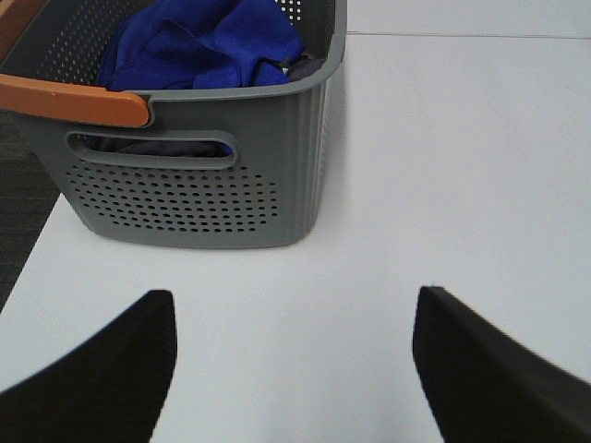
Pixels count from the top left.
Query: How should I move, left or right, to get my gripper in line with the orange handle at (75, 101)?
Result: Left for the orange handle at (75, 101).
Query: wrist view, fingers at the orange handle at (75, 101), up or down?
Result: Move up in the image.
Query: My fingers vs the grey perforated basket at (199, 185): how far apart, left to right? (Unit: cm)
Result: Roughly 7.0 centimetres left for the grey perforated basket at (199, 185).
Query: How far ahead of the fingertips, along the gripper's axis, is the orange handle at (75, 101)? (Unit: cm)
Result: 18.8 centimetres from the fingertips.
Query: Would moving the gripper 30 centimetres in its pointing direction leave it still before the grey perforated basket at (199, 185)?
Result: no
